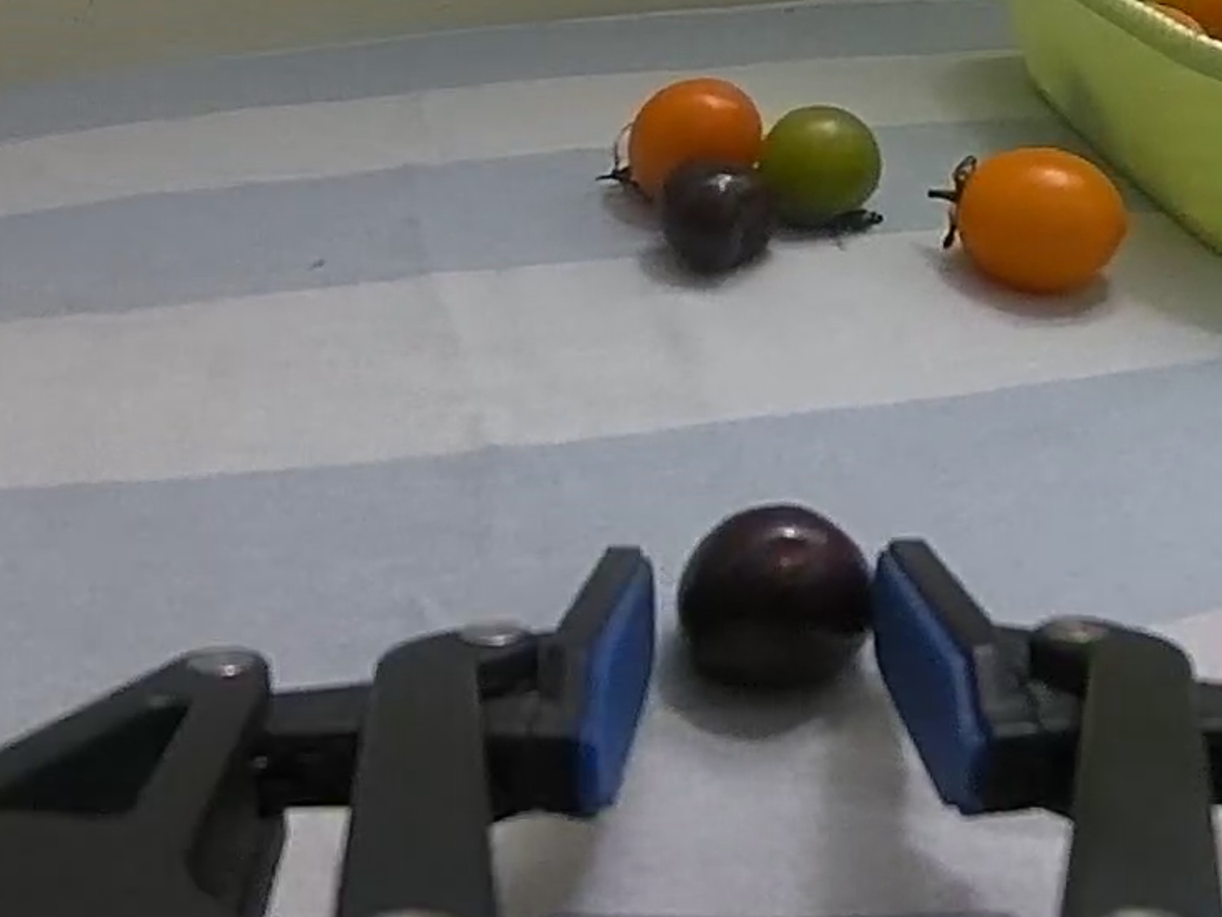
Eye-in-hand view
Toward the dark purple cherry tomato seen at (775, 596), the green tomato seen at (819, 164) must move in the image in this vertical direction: down.
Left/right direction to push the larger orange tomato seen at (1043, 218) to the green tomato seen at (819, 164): left.
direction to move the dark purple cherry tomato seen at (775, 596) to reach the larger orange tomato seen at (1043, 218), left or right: right
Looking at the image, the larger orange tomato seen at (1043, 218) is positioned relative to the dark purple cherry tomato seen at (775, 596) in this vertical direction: up.
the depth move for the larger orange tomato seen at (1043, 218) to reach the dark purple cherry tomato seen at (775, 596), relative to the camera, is closer
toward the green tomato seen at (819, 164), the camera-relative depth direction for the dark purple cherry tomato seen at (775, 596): farther
